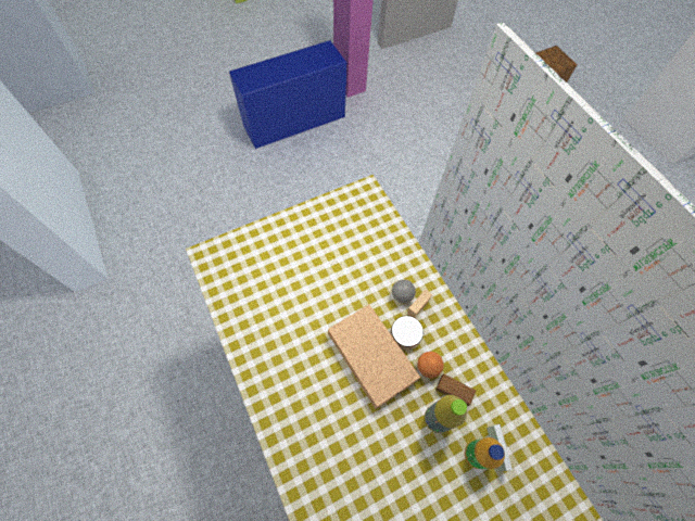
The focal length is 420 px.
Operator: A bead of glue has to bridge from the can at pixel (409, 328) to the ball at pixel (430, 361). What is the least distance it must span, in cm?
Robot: 2.7 centimeters.
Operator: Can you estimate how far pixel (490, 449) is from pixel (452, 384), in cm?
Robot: 19.4 centimeters.
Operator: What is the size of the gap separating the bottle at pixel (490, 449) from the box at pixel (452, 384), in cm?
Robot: 7.9 centimeters.
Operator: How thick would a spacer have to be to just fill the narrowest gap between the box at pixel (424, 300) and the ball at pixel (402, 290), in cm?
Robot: 1.0 centimeters.
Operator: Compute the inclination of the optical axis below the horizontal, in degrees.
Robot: 63°.
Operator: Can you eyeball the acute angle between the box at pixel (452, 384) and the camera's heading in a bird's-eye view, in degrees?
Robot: 65°.
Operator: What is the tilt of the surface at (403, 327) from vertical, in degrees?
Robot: 90°.
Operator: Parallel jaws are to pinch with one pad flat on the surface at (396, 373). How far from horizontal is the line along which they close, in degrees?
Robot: 90°.
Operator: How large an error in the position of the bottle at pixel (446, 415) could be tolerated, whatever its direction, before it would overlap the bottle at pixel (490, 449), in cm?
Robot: 5.5 centimeters.
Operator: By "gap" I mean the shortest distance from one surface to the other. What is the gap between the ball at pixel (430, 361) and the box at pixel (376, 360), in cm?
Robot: 1.2 centimeters.
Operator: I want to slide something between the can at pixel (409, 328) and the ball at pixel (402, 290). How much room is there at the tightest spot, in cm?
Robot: 3.9 centimeters.
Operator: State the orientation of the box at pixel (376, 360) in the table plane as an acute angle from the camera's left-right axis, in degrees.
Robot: 58°.
